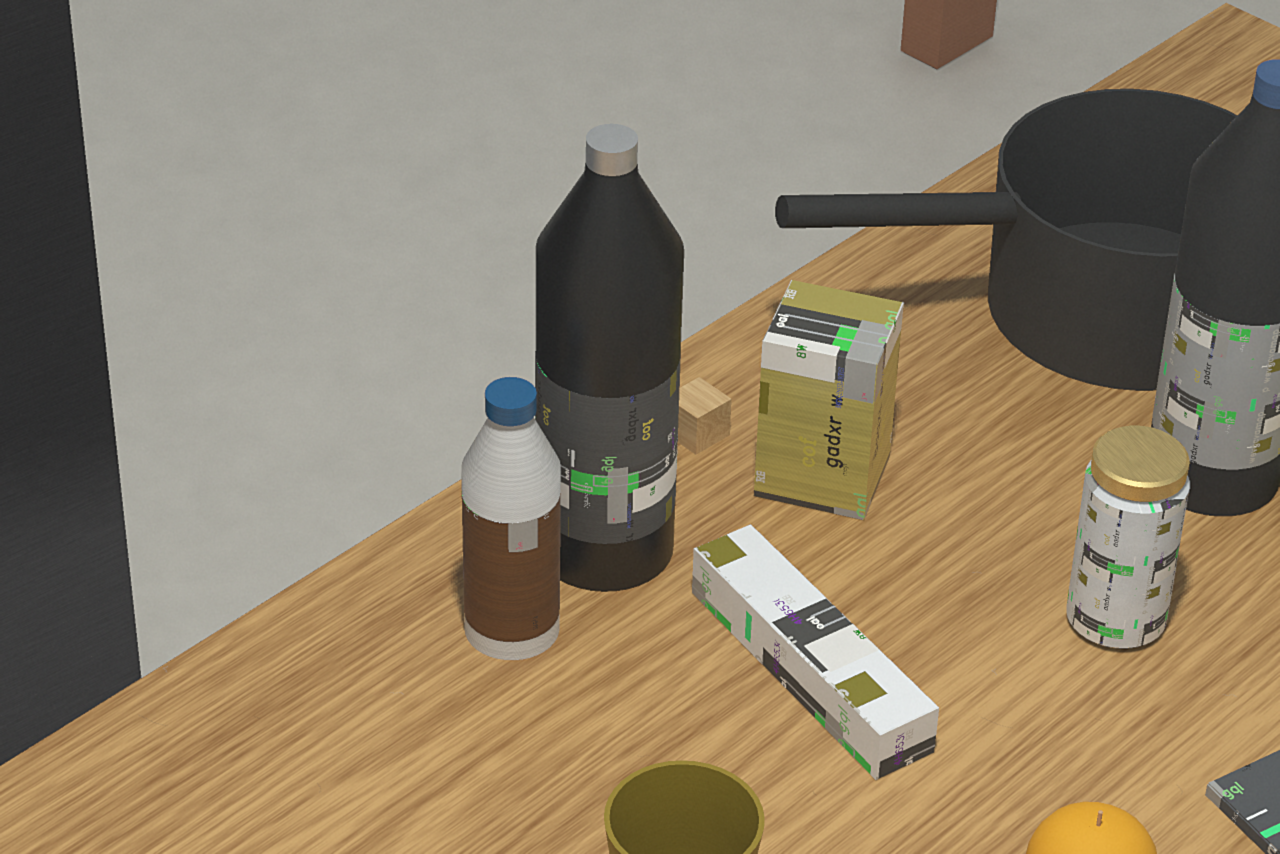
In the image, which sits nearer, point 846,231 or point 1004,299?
point 1004,299

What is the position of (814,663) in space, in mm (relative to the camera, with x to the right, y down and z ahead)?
(103, 140, 1900)

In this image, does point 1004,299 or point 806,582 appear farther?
point 1004,299

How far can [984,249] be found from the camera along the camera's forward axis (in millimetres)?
2294

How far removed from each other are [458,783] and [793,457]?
32.8 centimetres

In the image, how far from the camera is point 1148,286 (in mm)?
2113

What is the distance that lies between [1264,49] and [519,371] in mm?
1116

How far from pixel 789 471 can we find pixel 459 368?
1.390 meters

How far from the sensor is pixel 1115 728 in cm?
191.8

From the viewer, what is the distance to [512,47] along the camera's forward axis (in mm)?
3903

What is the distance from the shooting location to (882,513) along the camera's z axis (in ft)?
6.781

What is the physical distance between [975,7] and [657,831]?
2.272 metres

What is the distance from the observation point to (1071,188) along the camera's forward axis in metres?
2.292

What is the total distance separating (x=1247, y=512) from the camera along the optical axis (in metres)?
2.074

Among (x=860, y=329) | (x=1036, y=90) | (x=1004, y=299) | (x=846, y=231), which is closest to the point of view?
(x=860, y=329)

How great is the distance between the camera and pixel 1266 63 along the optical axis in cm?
191.7

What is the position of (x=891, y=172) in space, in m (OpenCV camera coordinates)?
(0.291, -0.295, 3.712)
